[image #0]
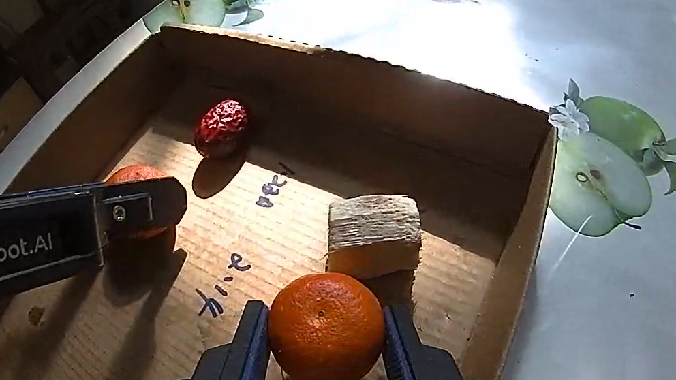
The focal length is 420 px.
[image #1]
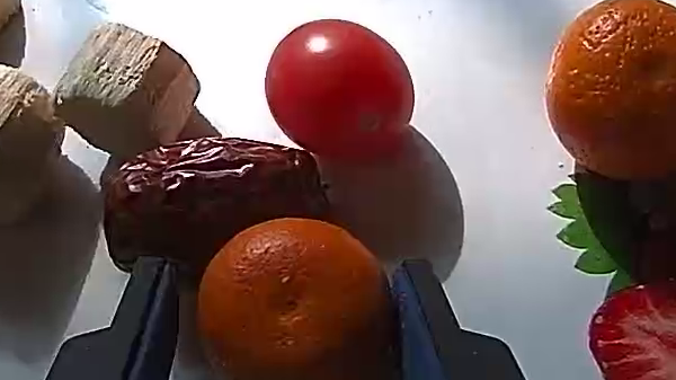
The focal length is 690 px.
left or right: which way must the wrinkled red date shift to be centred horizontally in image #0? right
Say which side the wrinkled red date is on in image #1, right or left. left
